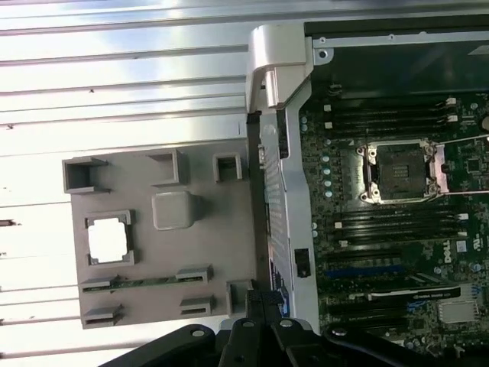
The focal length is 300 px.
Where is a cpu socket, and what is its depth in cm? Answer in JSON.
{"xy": [403, 172], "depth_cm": 36.1}
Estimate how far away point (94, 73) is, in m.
0.380
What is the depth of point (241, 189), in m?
0.370
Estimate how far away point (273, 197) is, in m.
0.275
